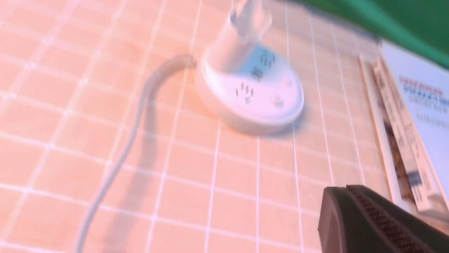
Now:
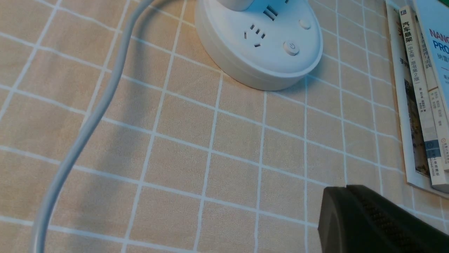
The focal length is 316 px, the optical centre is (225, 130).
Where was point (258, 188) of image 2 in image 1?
[257, 219]
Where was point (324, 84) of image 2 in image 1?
[309, 126]
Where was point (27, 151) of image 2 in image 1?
[61, 194]
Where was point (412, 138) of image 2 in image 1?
[395, 171]
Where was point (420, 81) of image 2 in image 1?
[396, 120]
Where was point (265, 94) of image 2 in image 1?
[258, 137]
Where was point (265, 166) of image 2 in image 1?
[262, 199]
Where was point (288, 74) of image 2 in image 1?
[275, 120]
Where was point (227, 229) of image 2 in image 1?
out of view
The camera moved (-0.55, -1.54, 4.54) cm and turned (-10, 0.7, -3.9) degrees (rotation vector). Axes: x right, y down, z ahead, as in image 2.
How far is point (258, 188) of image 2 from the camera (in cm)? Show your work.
In image 1: (257, 219)
Lens distortion: small
Without the rotation = (257, 219) rotated by (10, -0.7, 3.9) degrees = (248, 163)
Shift in y = 163 − 188 = -25 px
Pixels from centre = 163 − 130 = 33 px
Depth = (focal length × move down − pixels from centre × move ahead) ÷ shift = (316 × (-1.54) − 33 × 4.54) ÷ (-25) = (-486.64 − 149.82) ÷ (-25) = -636.46 ÷ (-25) = 25.5 cm
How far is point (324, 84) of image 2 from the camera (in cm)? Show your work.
In image 1: (309, 126)
Lens distortion: small
Without the rotation = (309, 126) rotated by (10, -0.7, 3.9) degrees = (308, 76)
Shift in x = 308 − 324 = -16 px
Pixels from centre = 308 − 225 = 83 px
Depth = (focal length × move right − pixels from centre × move ahead) ÷ shift = (316 × (-0.55) − 83 × 4.54) ÷ (-16) = (-173.8 − 376.82) ÷ (-16) = -550.62 ÷ (-16) = 34.4 cm
